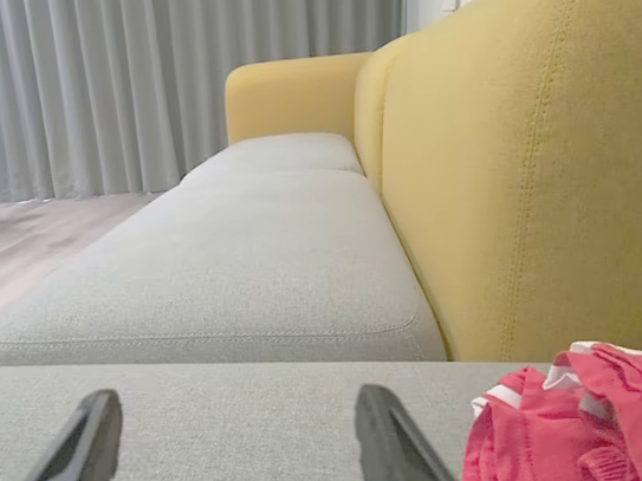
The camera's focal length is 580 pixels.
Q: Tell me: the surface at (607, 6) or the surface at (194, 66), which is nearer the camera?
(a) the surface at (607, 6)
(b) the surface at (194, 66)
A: (a) the surface at (607, 6)
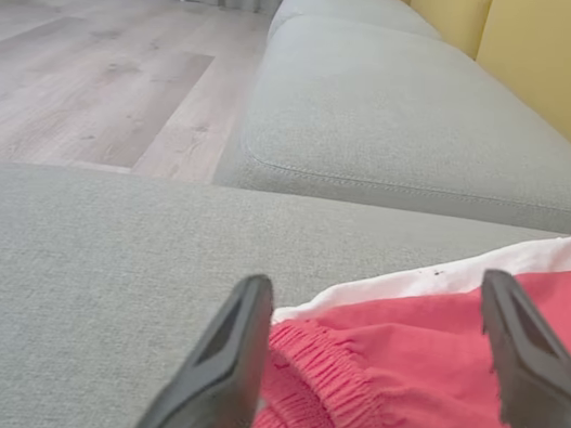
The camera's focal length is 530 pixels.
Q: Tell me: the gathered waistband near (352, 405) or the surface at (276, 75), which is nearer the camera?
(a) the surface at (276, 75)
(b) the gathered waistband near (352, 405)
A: (b) the gathered waistband near (352, 405)
